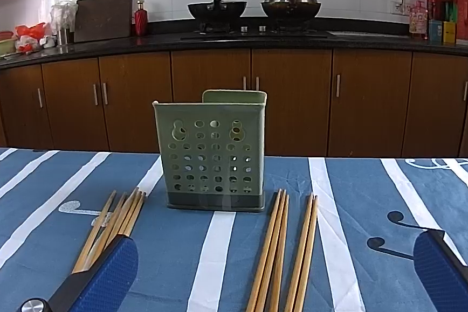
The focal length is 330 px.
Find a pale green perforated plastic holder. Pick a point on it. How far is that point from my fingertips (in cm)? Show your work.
Where the fingertips would meet: pixel (280, 231), depth ≈ 12.9 cm
Pale green perforated plastic holder: pixel (213, 157), depth ≈ 39.5 cm
Forward = object depth − fingertip depth = 39.5 − 12.9 = 26.6 cm
Right of the fingertips ≈ -7.8 cm
Down from the fingertips ≈ -1.6 cm
Total distance = √(forward² + right² + down²) = √(26.6² + (-7.8)² + (-1.6)²) = 27.8 cm
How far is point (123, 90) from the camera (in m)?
1.50
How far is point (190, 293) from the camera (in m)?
0.28
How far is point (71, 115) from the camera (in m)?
1.52
